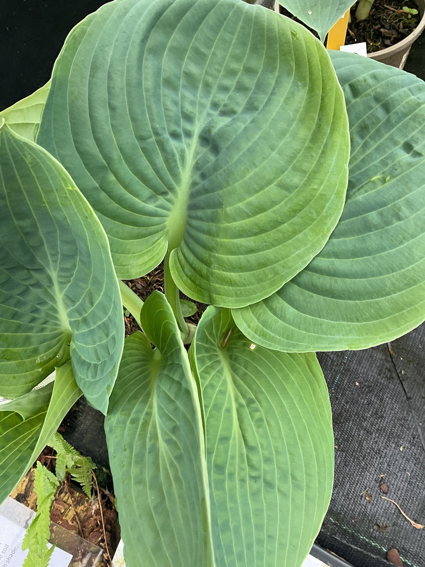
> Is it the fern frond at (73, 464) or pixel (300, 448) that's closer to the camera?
pixel (300, 448)
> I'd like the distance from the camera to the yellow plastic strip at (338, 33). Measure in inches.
26.1in
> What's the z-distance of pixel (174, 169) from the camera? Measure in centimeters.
49.6cm
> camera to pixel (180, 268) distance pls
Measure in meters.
0.528m
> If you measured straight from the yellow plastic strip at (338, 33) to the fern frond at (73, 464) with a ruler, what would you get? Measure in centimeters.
56.2cm
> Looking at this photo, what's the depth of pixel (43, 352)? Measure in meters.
0.507m
